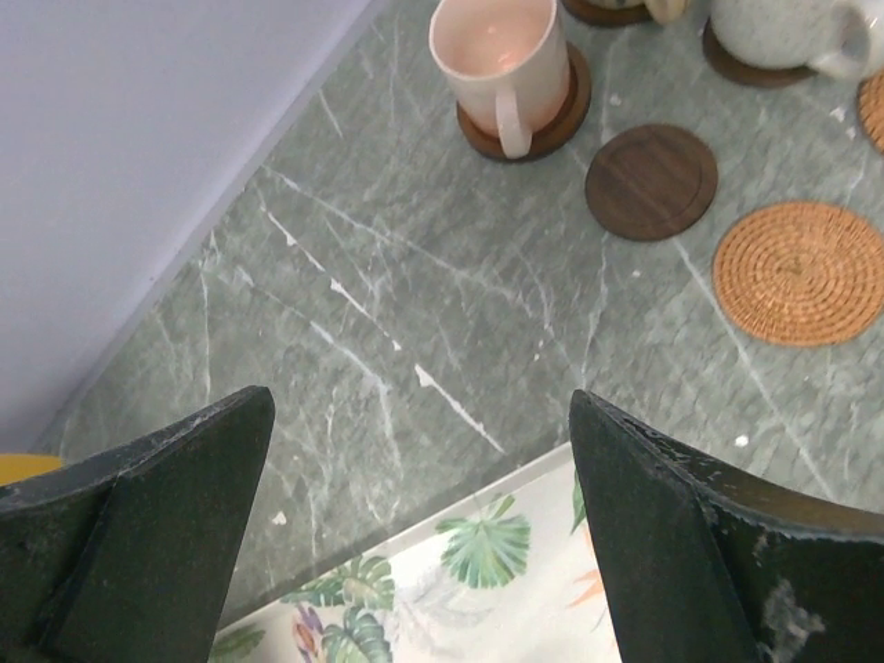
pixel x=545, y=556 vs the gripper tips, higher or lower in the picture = lower
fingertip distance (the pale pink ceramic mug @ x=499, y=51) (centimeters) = 36.5
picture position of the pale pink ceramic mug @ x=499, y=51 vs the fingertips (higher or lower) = higher
